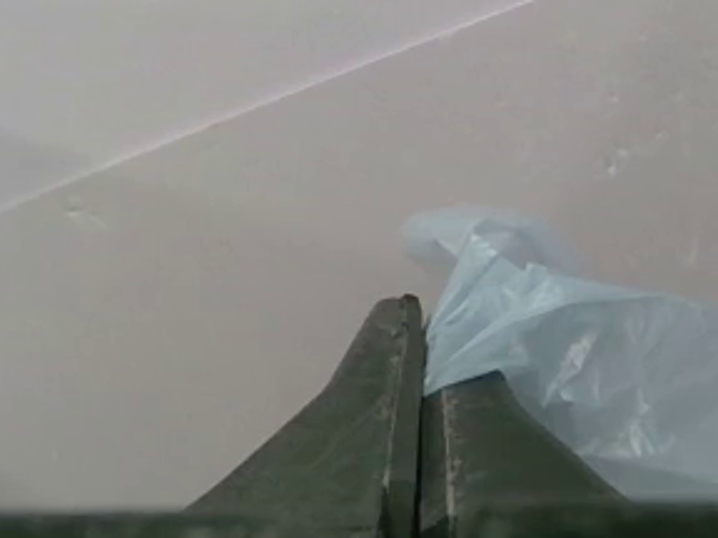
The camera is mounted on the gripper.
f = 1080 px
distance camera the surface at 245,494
Roughly 3.4 in
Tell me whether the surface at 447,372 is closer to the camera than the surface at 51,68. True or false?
True
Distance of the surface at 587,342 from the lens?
Roughly 4.9 in
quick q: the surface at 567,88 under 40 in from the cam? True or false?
True
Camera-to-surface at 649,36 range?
Roughly 25.0 in
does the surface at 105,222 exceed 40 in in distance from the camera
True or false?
False
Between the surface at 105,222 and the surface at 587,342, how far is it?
Roughly 29.0 in
